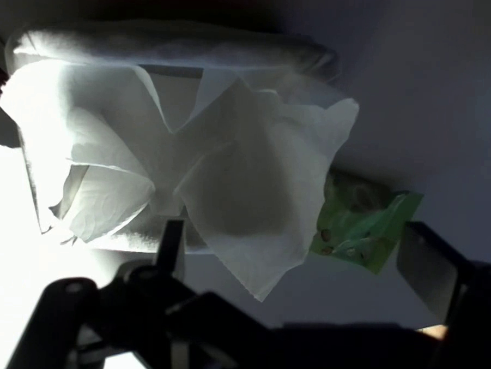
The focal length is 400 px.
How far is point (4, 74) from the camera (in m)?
0.30
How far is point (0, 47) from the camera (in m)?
0.29
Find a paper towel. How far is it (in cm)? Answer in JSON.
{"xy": [195, 138], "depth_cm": 32.2}
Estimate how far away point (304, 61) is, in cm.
21.7
